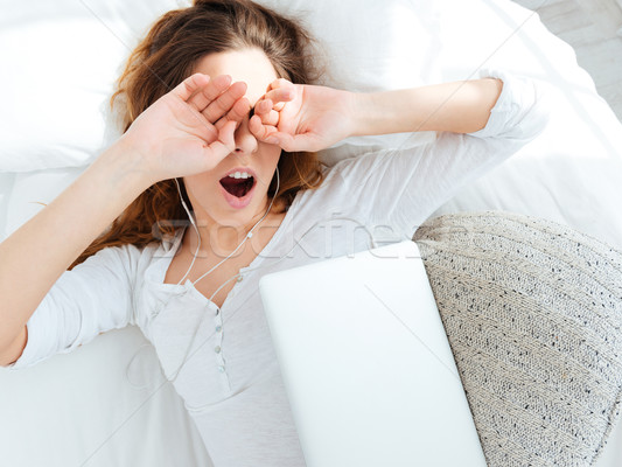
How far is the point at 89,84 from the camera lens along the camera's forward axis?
3.06ft

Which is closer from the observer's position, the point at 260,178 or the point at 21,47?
the point at 260,178

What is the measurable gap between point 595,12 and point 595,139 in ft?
1.62

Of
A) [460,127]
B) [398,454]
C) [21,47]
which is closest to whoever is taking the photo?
[398,454]

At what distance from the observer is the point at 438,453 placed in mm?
646

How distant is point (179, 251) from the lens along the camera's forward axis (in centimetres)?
92

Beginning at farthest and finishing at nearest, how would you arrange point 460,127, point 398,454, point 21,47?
point 21,47, point 460,127, point 398,454

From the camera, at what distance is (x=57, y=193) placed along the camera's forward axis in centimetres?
99

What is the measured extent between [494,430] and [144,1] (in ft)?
3.44

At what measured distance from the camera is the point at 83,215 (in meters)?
0.63

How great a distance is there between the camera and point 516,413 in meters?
0.67

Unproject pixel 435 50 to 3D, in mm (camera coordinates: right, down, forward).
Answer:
(259, -378, 949)

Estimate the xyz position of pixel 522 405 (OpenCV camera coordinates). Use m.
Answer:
(0.31, 0.25, 0.66)

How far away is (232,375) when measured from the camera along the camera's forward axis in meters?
0.79

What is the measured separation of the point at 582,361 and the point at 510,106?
407mm

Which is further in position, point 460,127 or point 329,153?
point 329,153

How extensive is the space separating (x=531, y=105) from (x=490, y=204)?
0.24 metres

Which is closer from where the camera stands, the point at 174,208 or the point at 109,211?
the point at 109,211

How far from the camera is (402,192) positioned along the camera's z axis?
32.9 inches

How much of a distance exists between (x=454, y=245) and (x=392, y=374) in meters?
0.24

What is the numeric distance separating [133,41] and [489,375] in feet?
3.05

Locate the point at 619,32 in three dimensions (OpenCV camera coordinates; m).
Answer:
(0.81, -0.53, 1.20)

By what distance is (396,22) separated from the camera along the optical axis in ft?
2.87
